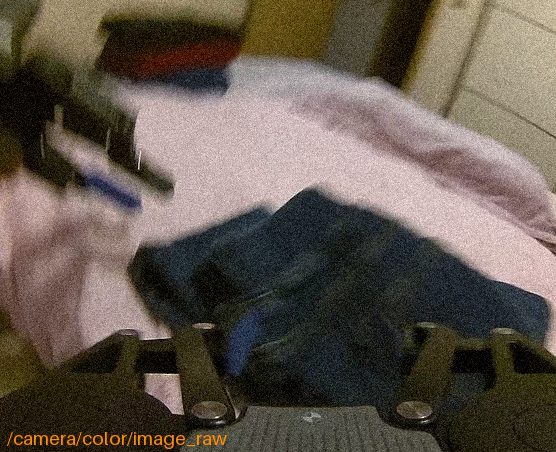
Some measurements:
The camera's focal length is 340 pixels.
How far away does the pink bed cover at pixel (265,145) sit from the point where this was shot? Relative to the camera, the pink bed cover at pixel (265,145) sits at a depth of 61.2 centimetres.
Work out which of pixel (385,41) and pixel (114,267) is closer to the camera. Of pixel (385,41) and pixel (114,267), the camera is closer to pixel (114,267).
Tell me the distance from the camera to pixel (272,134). Along the camera's viewing axis, pixel (272,134) is 66.6 centimetres out.
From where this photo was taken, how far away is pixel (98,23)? Relative to the camera, pixel (98,23) sits at a depth of 123.2 centimetres.
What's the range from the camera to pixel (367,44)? The z-distance from the camera to pixel (367,44) is 263.5 centimetres.
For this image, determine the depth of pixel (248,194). Pixel (248,194) sits 42.4 centimetres from the camera.
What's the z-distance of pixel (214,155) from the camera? The picture puts pixel (214,155) at a depth of 49.3 centimetres.
